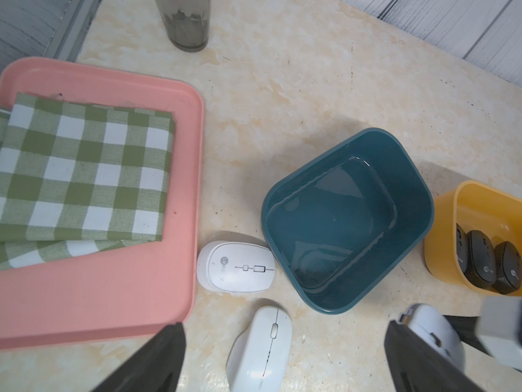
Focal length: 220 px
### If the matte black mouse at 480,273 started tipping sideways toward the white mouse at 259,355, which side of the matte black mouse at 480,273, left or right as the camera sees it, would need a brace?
Left

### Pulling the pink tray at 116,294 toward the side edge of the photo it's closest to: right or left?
Left

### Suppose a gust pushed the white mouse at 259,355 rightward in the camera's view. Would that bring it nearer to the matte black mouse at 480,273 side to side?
Yes

